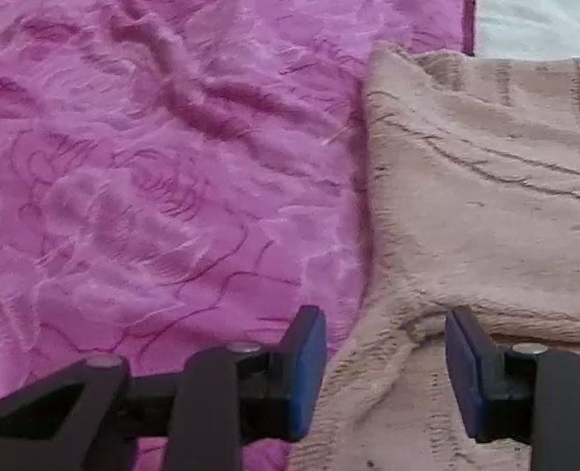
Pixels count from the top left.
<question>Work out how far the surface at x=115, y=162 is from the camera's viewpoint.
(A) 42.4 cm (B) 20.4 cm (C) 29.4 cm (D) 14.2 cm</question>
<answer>C</answer>
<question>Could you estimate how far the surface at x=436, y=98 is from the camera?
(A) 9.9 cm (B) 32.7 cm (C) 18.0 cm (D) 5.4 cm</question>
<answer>B</answer>
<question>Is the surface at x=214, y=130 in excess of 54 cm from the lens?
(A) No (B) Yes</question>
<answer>A</answer>
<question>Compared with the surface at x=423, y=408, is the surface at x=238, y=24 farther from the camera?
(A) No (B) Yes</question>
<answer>B</answer>
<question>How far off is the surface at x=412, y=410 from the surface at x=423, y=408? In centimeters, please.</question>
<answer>0.4 cm</answer>
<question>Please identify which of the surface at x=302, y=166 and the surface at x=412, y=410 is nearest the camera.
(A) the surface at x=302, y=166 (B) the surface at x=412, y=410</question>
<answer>B</answer>
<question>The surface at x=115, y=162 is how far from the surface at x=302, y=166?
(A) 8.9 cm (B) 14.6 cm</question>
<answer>A</answer>
